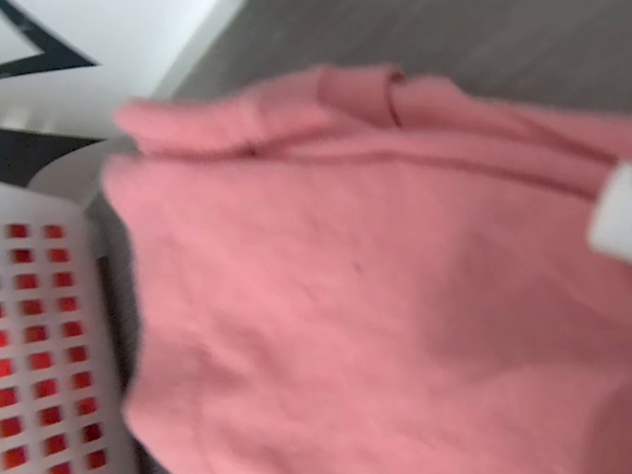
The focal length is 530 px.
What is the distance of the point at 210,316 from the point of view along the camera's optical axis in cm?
18.4

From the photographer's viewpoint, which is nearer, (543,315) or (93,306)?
(543,315)

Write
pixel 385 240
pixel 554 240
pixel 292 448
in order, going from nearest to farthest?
pixel 554 240
pixel 385 240
pixel 292 448

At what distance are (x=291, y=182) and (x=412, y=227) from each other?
0.121ft

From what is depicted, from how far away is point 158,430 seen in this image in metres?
0.204

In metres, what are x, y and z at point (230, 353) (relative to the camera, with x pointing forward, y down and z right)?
(0.178, 0.033, -0.024)

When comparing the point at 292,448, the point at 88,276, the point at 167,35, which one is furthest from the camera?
the point at 88,276

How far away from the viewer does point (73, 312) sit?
0.880 feet

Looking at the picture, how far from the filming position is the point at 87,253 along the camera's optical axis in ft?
0.934

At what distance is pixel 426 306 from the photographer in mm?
122

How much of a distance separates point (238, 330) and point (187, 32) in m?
0.140

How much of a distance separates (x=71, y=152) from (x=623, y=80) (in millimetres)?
297

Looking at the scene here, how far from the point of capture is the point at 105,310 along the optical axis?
0.932 feet

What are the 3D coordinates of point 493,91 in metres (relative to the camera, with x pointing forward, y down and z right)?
(0.112, -0.031, 0.039)

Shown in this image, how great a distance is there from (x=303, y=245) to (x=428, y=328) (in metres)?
0.040

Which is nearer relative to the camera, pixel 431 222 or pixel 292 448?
pixel 431 222

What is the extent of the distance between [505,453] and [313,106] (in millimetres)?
90

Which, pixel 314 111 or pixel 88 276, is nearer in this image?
pixel 314 111

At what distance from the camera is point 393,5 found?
136 mm

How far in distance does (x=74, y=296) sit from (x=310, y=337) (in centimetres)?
15.8

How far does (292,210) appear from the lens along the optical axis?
145mm

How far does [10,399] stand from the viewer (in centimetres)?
24.0

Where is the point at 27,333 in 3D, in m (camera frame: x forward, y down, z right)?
(0.256, 0.036, -0.110)
